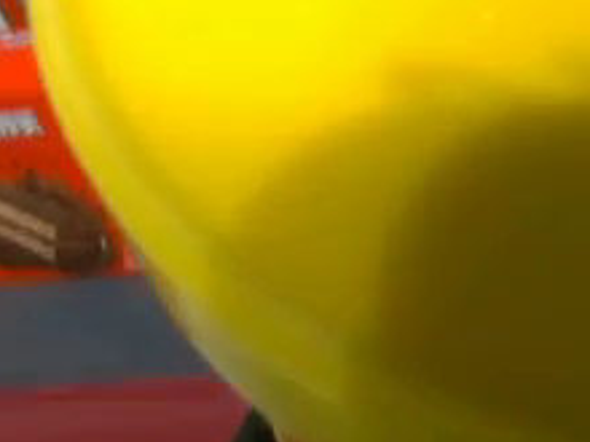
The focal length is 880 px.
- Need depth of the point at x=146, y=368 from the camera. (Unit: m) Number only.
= 0.37
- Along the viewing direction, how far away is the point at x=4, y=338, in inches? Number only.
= 16
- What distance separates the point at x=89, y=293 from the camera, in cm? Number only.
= 40
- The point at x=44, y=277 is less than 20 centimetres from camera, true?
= No
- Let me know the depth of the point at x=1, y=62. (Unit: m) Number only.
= 0.35
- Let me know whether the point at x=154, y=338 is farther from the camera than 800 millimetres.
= No
